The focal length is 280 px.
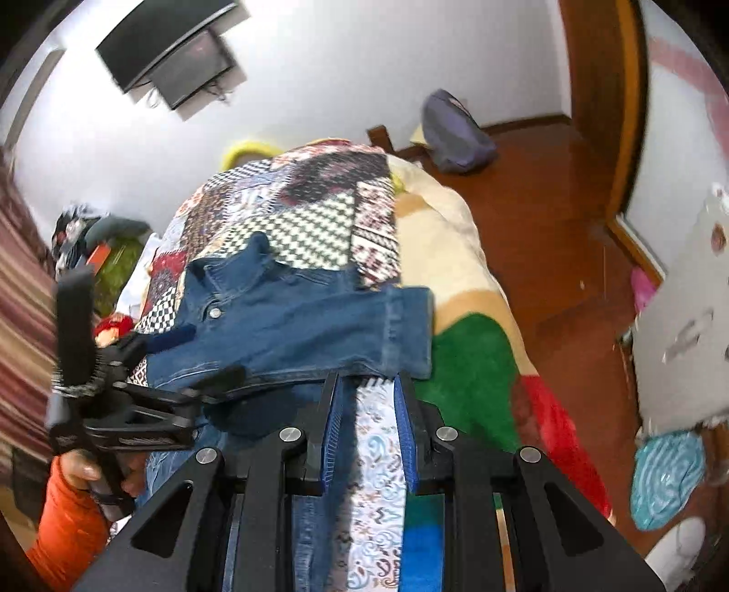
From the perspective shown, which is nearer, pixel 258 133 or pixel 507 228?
pixel 507 228

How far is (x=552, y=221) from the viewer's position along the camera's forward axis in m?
1.007

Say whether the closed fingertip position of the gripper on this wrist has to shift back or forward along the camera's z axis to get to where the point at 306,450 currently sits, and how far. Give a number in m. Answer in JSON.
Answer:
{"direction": "back", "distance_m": 0.055}

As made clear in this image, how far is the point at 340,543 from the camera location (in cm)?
18.2

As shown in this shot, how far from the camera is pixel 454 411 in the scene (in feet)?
0.760

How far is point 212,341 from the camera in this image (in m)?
0.408

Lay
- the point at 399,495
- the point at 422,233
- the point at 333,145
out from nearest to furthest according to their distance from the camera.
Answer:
the point at 399,495
the point at 422,233
the point at 333,145

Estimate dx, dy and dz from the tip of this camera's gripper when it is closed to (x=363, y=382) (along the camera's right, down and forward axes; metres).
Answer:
(-0.005, 0.045, 0.169)

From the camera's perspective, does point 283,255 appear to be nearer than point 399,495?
No

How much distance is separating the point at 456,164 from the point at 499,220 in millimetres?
416

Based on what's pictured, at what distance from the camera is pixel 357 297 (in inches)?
12.98

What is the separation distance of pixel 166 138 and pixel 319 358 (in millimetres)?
1704

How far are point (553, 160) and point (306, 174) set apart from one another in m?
1.445

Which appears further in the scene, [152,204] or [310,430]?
[152,204]

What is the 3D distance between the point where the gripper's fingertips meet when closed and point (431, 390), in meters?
0.149

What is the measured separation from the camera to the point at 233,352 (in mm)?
378

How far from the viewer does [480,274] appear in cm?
30.8

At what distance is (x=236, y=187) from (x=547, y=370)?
110.2cm

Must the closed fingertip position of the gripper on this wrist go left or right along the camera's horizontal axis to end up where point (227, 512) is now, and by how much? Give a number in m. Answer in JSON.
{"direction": "left", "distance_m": 0.039}

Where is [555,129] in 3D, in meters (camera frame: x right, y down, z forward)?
(1.324, -1.264, 1.333)

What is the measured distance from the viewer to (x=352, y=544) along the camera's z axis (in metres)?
0.180

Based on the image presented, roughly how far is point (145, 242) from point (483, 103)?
2.520 metres

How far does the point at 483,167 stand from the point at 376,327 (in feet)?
4.747

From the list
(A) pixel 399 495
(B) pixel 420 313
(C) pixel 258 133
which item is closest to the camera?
(A) pixel 399 495

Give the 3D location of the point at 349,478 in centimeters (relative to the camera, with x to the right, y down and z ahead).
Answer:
(-1.8, 16.7, 23.7)

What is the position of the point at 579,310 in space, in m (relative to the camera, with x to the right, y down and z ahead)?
(0.750, 0.007, 0.782)

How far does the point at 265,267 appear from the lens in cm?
42.2
